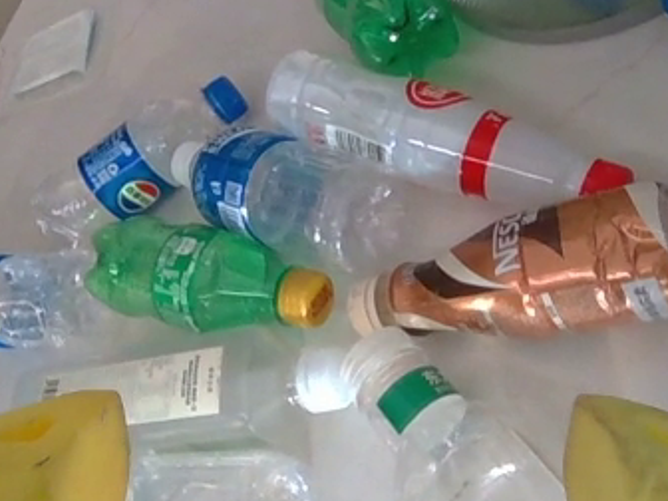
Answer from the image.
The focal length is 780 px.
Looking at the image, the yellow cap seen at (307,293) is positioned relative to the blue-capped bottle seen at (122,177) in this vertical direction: down.
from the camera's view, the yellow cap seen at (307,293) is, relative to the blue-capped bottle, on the right.
